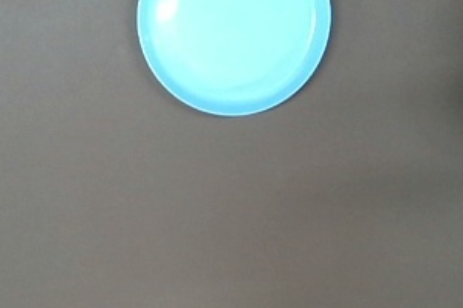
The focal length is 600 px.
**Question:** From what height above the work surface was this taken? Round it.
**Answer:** 61 centimeters.

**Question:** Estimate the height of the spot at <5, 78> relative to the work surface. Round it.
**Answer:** 0 centimeters.

